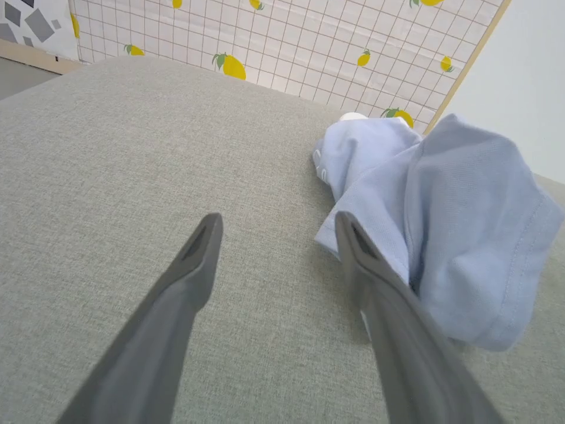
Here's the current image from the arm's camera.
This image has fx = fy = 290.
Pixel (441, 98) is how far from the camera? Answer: 90.2 centimetres.
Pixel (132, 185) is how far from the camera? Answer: 22.1 centimetres.
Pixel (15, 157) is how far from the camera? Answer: 21.4 centimetres.
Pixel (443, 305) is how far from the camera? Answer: 18.1 centimetres.
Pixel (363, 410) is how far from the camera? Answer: 16.4 centimetres.
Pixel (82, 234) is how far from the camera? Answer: 18.4 centimetres.
